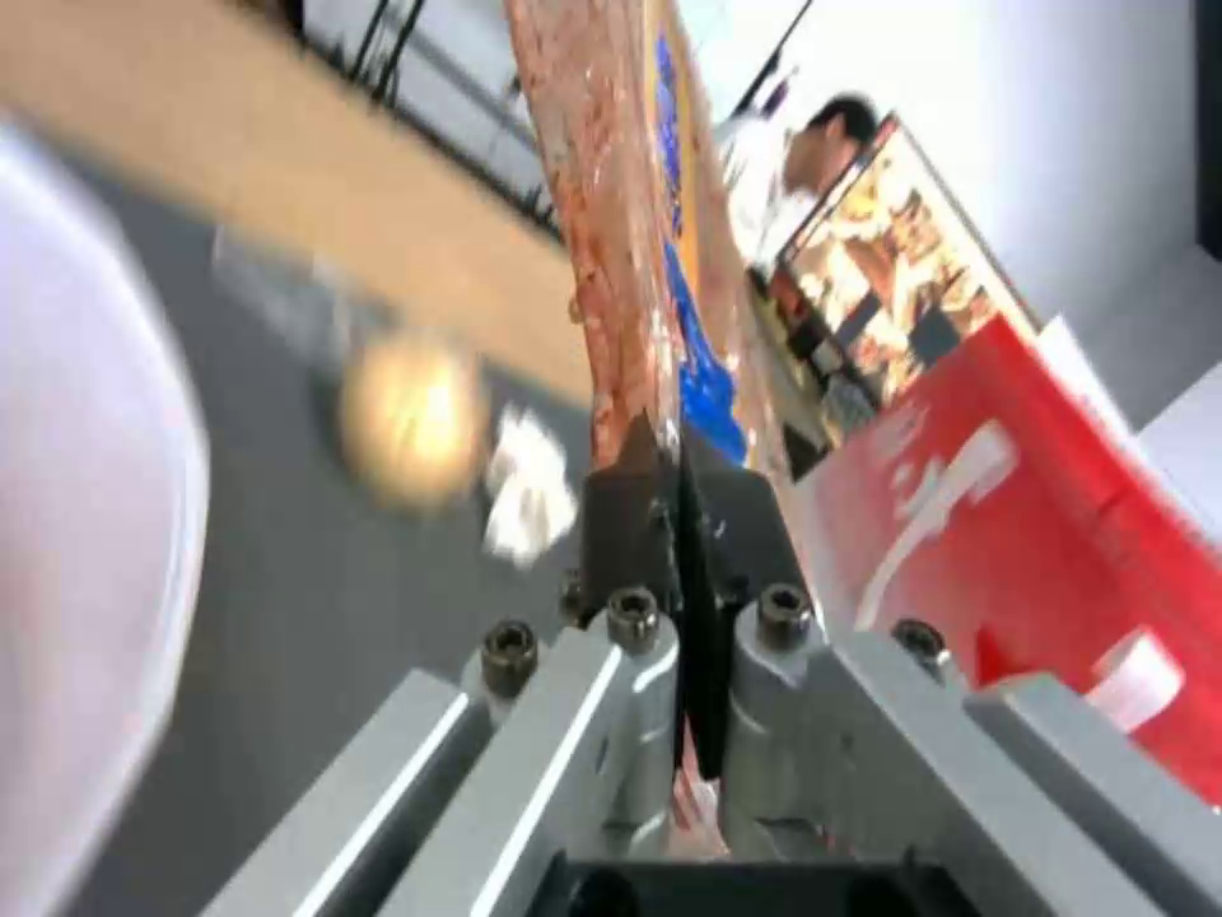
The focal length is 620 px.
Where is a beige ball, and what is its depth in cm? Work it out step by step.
Position in the image: (414, 403)
Endpoints: (341, 412), (483, 430)
Apparent size = √((483 − 341)² + (430 − 412)²) = 143 px
Physical size ≈ 7.8 cm
Depth = focal length × physical size ÷ apparent size = 620 × 7.8 ÷ 143 = 33.8 cm
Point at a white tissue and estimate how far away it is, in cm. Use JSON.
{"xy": [532, 513], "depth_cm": 39.1}
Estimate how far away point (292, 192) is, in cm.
45.4
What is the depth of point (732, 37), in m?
3.00
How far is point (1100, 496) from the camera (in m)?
0.29
